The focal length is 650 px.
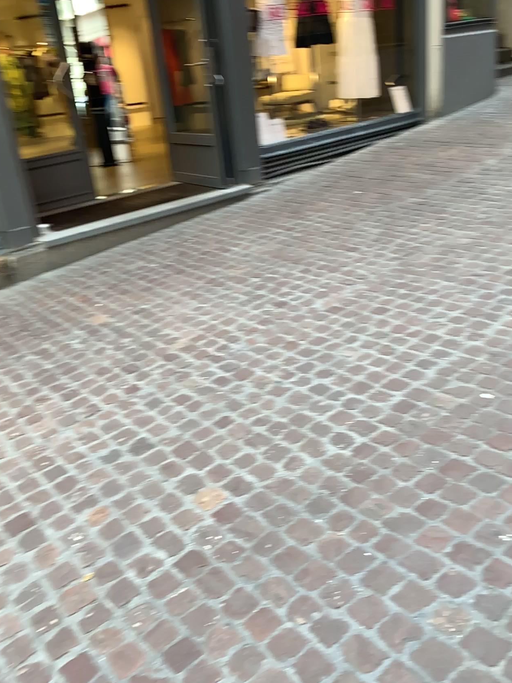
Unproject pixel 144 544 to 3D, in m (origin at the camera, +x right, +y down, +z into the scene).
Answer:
(-0.37, 0.67, 2.14)

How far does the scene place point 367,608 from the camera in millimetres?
1758

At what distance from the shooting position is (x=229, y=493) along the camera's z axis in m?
2.32

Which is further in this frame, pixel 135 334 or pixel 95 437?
pixel 135 334

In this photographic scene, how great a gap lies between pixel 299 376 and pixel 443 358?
64 centimetres

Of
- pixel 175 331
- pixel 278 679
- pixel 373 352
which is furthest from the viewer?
pixel 175 331

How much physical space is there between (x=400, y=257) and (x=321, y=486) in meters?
2.23

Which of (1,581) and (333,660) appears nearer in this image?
(333,660)

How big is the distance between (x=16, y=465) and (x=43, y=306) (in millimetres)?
1907

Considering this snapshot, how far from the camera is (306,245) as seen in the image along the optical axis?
460 centimetres

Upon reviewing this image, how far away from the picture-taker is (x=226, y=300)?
396 cm

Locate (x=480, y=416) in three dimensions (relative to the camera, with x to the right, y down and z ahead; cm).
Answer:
(84, 28, 246)

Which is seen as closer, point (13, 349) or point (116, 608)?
point (116, 608)

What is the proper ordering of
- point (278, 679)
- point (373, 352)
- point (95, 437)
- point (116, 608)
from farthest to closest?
point (373, 352)
point (95, 437)
point (116, 608)
point (278, 679)

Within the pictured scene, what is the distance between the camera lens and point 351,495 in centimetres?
219

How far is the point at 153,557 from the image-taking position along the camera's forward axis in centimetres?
208

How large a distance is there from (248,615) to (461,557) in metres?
0.63

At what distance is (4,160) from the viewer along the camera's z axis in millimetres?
4510

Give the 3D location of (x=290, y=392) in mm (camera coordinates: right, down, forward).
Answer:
(154, 223, 2866)

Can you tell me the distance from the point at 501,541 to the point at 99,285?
3400mm

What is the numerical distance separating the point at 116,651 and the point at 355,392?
4.72ft

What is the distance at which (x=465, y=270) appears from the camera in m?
3.78

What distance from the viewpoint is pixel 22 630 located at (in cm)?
188
